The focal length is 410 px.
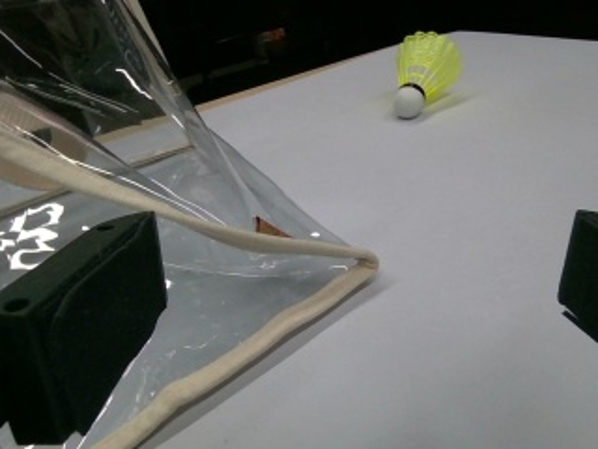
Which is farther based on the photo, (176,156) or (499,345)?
(176,156)

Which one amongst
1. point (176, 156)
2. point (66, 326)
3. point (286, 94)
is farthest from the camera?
point (286, 94)

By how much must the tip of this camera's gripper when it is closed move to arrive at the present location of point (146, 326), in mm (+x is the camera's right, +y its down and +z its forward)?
(-50, 19, -25)

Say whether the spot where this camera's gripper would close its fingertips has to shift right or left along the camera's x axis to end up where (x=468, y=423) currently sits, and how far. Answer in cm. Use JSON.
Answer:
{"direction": "right", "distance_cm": 3.7}

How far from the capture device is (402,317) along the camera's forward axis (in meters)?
0.17

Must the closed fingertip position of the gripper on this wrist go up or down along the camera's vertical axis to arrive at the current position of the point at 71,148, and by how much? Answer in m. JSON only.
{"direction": "up", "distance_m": 0.035}

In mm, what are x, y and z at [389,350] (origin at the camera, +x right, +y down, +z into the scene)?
(37, 51, 161)

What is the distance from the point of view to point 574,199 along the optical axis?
8.89 inches

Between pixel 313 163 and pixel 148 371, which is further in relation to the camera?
pixel 313 163

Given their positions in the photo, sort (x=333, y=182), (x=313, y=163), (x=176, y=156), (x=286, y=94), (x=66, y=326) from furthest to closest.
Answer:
1. (x=286, y=94)
2. (x=176, y=156)
3. (x=313, y=163)
4. (x=333, y=182)
5. (x=66, y=326)

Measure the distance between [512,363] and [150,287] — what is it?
13.3cm

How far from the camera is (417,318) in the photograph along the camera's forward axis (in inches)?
6.75

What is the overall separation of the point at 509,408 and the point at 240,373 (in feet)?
0.33

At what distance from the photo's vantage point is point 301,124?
15.10 inches

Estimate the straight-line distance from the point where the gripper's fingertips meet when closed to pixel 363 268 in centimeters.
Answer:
8.3

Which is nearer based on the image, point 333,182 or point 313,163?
point 333,182

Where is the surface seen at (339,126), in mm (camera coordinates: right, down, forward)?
(37, -89, 368)

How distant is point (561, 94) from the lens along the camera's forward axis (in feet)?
1.19

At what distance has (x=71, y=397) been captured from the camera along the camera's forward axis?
0.07 metres

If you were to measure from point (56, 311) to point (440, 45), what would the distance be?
0.38 m

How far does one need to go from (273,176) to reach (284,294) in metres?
0.13

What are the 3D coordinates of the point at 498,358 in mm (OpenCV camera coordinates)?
(77, 51, 149)

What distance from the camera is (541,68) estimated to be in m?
0.43

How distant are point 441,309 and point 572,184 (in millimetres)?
140

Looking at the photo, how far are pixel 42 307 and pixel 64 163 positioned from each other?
0.386ft

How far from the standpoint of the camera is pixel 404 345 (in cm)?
16.2

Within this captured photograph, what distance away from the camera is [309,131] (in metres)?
0.37
